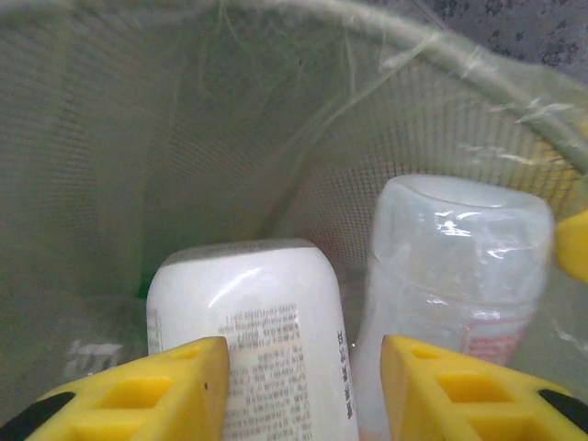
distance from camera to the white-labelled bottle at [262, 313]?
0.103 m
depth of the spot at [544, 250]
0.095 m
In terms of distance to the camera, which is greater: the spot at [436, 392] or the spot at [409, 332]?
the spot at [409, 332]
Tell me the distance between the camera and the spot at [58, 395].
0.063 m
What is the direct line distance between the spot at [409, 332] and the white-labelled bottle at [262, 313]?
0.047 m
